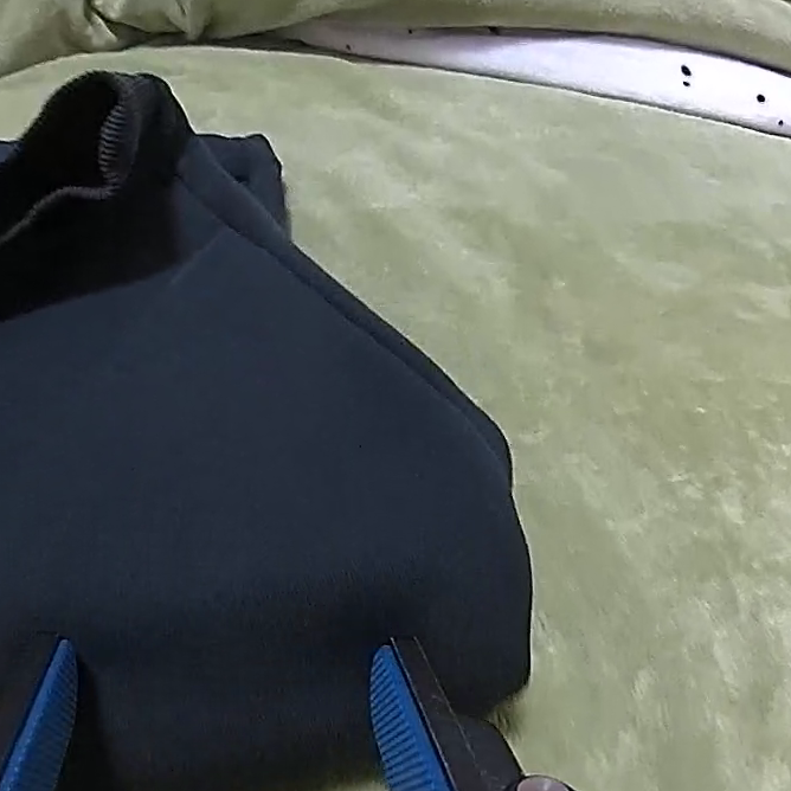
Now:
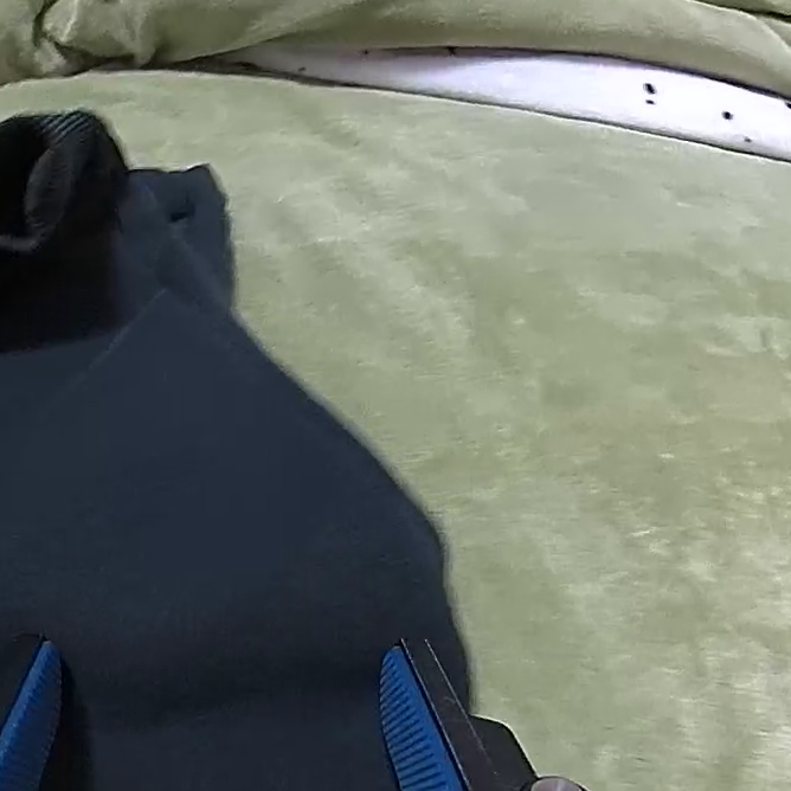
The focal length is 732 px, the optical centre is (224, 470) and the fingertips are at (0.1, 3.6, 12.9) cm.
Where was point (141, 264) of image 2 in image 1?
[208, 220]
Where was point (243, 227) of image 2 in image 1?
[296, 193]
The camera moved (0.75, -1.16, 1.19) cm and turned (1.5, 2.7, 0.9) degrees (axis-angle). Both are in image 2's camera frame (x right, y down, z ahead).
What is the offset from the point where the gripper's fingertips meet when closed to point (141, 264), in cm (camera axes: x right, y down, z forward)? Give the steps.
Match in image 1: (208, 220)
Lens distortion: small
Without the rotation = (208, 220) rotated by (-1.5, -2.7, -0.9) degrees = (170, 241)
Parallax in x = 170 - 141 = 29 px
Pixels from centre = 170 - 224 = -54 px
Depth = (focal length × move right - pixels from centre × move ahead) / parallax = (732 × 0.75 - (-54) × 1.19) / 29 = (549 - (-64.26)) / 29 = 613.26 / 29 = 21.1 cm
Right of the camera ≈ -2.5 cm
Down from the camera ≈ -6.1 cm
From the fingertips = (right, down, depth) - fingertips = (-2.5, -6.1, 21.1) - (0.1, 3.6, 12.9) = (-2.6, -9.7, 8.2) cm
Between the fingers? no
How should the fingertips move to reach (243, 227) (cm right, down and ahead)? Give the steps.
Match in image 1: (296, 193)
Lens distortion: too large to triangulate
Depth by eye ≈ 28.9 cm
Right of the camera ≈ 0.8 cm
Down from the camera ≈ -10.0 cm
From the fingertips = (right, down, depth) - fingertips = (0.8, -10.0, 28.9) - (0.1, 3.6, 12.9) = (0.7, -13.6, 16.0) cm
Between the fingers? no
